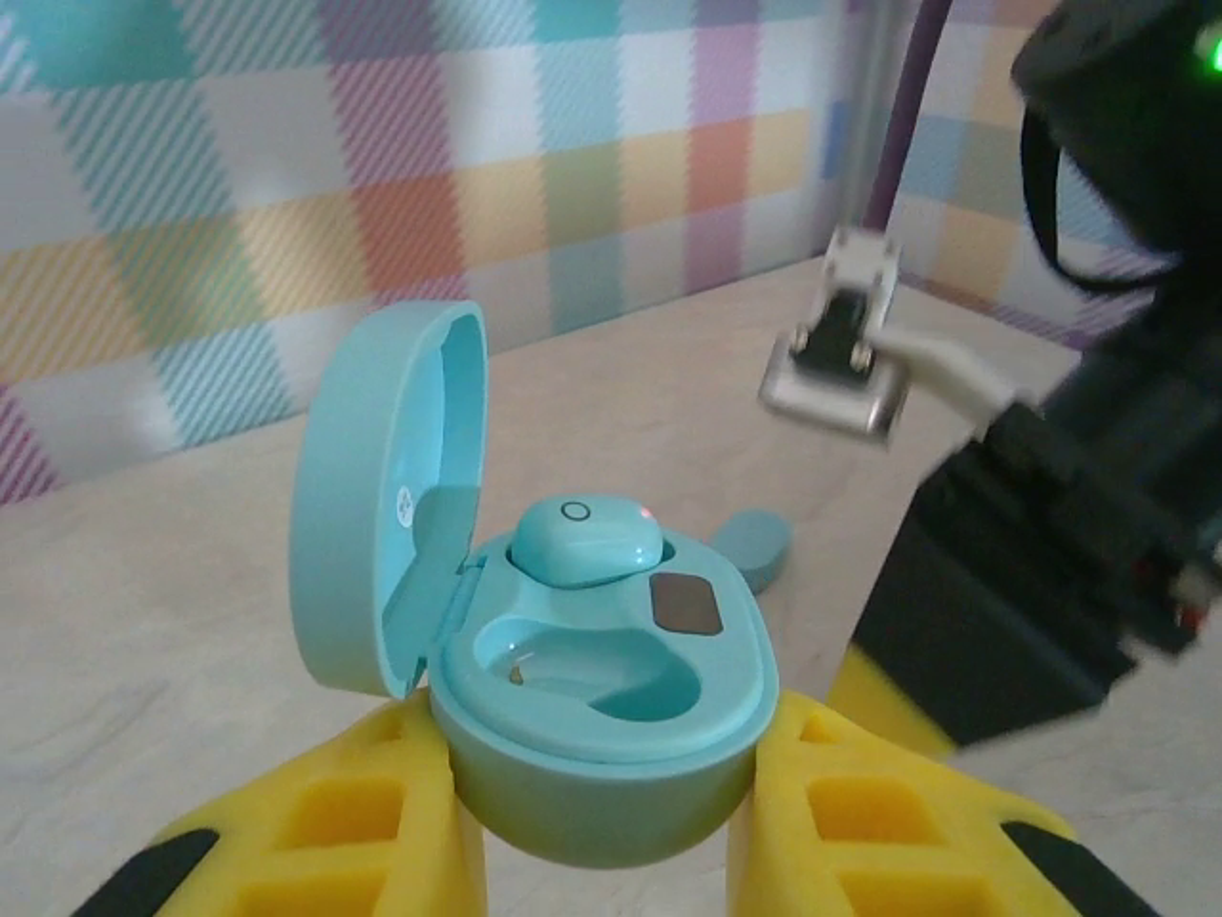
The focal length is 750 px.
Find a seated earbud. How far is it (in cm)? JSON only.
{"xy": [585, 537], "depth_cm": 9.7}
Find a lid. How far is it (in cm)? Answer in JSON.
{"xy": [373, 493], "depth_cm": 6.1}
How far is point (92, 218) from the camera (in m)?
0.497
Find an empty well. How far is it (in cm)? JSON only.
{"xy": [569, 671], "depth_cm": 8.6}
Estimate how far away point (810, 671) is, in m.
0.404
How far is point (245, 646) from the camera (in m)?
0.421
